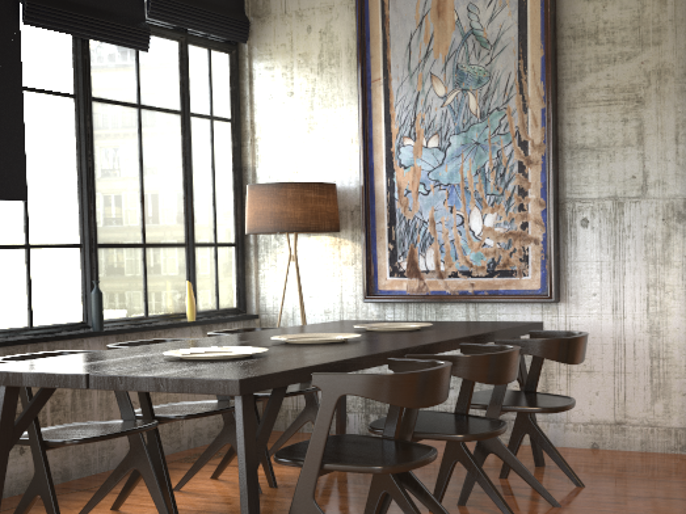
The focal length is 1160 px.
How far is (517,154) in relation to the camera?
28.8 feet

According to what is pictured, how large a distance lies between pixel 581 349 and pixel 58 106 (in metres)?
3.92

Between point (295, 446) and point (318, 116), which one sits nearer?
point (295, 446)

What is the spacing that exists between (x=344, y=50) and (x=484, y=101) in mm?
1350

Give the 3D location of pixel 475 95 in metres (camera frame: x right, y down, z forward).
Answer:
(1.02, -1.24, 8.93)

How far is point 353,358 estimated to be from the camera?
5634 millimetres

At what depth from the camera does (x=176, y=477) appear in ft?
26.1

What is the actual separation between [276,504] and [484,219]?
3.01 metres

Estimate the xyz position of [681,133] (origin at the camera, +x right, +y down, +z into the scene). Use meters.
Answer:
(2.41, -0.88, 8.22)

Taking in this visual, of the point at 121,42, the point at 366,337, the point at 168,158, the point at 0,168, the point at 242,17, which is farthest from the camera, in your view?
the point at 242,17

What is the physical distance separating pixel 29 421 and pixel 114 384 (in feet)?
3.10

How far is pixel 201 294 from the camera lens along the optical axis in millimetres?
9482

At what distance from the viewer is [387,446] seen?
5.50m

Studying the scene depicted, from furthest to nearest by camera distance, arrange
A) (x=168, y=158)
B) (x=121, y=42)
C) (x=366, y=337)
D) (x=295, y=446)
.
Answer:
(x=168, y=158) > (x=121, y=42) > (x=366, y=337) > (x=295, y=446)

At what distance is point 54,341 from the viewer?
310 inches

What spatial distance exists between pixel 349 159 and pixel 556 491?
11.7ft

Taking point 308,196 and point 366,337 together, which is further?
point 308,196

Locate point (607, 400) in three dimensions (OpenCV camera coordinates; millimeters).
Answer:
(1968, 1066, 8499)

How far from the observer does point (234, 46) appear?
32.5ft

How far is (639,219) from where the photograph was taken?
8371 millimetres

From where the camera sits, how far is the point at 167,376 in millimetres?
4974

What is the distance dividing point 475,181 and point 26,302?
342cm
